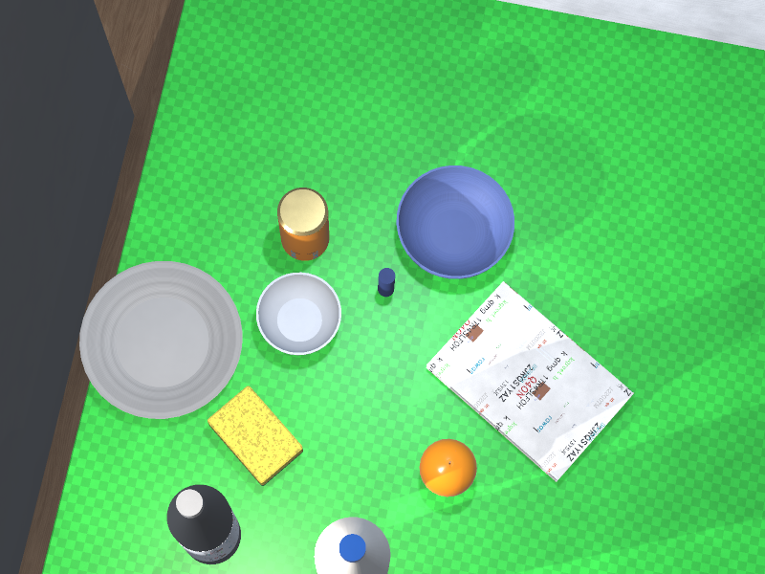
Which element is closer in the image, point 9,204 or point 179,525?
point 179,525

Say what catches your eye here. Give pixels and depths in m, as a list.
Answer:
- cylinder (386, 282): 2.132 m
- bottle (204, 524): 1.879 m

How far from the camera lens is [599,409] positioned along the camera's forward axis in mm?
2142

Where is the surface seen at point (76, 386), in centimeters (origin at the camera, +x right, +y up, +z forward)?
(-56.3, -18.4, 298.8)

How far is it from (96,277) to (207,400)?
0.979 metres

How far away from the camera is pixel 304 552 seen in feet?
6.892

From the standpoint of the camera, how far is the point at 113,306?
7.126 feet

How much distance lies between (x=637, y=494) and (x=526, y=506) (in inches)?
5.79

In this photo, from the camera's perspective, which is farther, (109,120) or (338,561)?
(109,120)

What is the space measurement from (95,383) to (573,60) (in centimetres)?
80.2

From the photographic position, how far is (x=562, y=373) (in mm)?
2154

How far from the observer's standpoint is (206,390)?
2.139m

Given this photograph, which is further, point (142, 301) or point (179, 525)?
point (142, 301)

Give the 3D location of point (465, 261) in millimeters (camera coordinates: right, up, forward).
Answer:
(112, 34, 2202)

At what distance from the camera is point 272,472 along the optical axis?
2.098 metres

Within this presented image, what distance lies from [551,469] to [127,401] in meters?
0.563

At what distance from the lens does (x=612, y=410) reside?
2.141m

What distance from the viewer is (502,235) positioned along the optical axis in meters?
2.195
